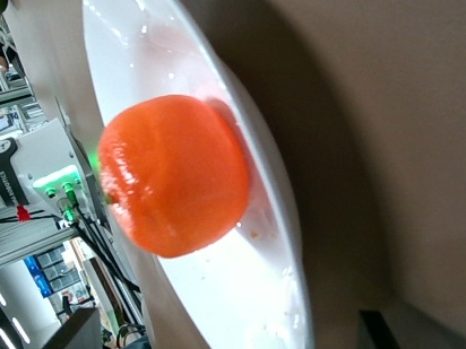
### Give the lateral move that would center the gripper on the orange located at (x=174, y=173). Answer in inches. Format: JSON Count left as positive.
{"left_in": 0.9}

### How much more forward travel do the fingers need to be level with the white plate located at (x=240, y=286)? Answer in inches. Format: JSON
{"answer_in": 3.0}

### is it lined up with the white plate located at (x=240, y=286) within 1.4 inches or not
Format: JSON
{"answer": true}

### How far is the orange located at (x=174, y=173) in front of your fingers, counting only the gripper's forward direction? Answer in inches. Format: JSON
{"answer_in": 0.6}

